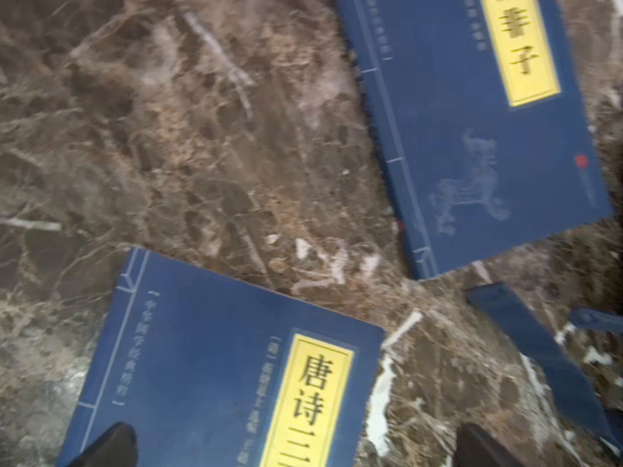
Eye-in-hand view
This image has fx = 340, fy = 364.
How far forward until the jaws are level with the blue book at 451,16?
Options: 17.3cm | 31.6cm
17.3cm
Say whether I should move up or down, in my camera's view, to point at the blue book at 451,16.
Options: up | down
up
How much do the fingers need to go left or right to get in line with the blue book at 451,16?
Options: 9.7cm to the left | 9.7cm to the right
9.7cm to the right
